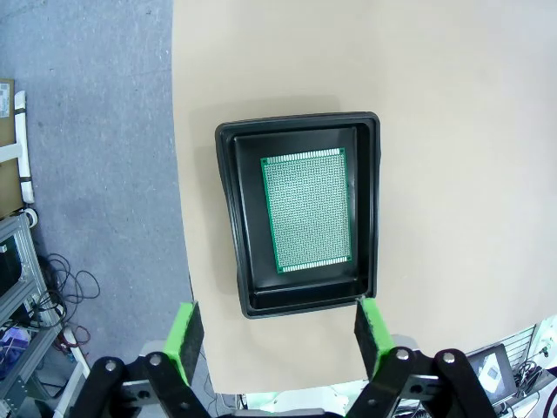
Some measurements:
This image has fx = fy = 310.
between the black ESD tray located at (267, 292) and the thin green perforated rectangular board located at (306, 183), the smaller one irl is the thin green perforated rectangular board.
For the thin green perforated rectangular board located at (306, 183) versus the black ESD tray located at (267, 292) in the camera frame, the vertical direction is up.
